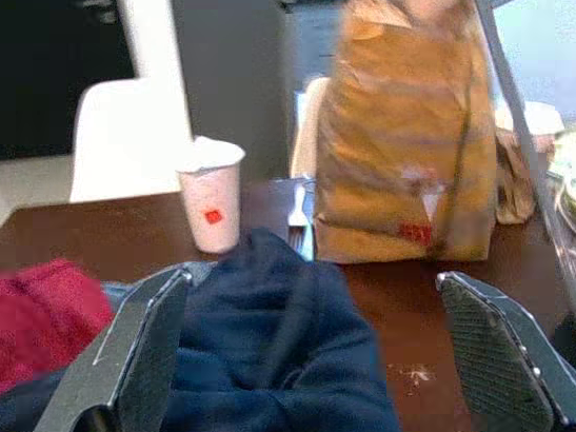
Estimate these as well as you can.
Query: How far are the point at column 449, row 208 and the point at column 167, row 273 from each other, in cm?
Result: Straight line: 37.8 cm.
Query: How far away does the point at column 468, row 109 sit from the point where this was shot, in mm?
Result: Roughly 387 mm.
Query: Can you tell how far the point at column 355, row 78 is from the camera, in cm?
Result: 39.9 cm or so.
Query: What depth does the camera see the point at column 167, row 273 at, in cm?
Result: It's 10.5 cm away.
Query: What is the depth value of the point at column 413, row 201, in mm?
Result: The camera is 433 mm from the point at column 413, row 201.
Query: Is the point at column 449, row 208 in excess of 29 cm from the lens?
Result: yes
